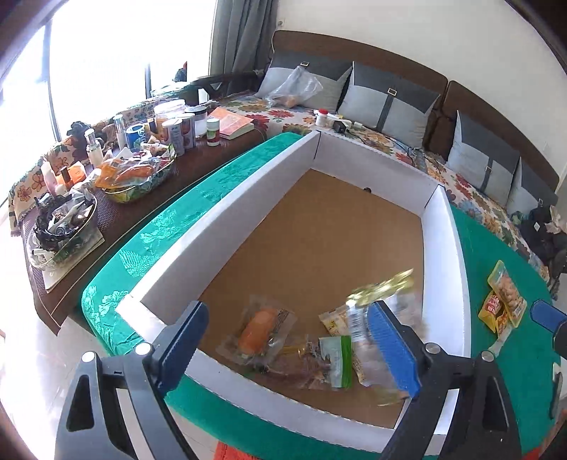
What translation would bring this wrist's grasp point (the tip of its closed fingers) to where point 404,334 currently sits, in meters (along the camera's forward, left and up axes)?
(-0.053, -0.051, -0.005)

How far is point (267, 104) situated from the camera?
1.136 m

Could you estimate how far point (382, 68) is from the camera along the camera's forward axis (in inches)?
37.35

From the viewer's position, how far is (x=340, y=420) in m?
0.108

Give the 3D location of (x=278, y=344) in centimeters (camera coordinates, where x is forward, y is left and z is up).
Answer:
(21.9, 0.9, -11.0)

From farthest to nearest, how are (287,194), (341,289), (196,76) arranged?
(196,76) → (287,194) → (341,289)

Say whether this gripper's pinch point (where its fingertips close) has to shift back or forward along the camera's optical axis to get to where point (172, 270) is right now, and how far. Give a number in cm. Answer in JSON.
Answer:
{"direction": "forward", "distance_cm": 5.3}

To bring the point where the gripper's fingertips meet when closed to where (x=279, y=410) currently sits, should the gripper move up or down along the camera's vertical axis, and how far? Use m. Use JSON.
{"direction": "down", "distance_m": 0.074}

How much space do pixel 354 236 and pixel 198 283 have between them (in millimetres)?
257

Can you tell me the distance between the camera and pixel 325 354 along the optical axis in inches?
8.40

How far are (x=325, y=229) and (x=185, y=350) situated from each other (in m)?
0.308

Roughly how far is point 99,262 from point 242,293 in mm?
374

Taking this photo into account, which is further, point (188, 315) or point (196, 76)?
point (196, 76)

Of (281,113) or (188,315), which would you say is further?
(281,113)

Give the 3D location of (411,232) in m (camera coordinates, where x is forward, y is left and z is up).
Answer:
(0.396, -0.255, 0.020)

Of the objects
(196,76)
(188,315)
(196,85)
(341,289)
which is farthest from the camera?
(196,76)

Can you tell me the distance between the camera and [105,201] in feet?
1.413

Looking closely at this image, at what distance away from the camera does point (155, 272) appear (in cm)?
16.9

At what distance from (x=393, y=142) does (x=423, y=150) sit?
24.2 centimetres

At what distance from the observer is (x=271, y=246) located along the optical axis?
1.038 ft

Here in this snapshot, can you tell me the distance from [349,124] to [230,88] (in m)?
0.891

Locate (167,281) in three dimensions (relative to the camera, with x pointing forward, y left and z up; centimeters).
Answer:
(18.0, 11.1, -3.7)

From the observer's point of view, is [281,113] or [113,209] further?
[281,113]

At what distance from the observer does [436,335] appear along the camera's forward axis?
21.1 cm

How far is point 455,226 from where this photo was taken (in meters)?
0.286

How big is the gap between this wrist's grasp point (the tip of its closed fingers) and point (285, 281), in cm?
15.1

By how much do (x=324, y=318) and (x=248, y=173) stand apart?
32.7 centimetres
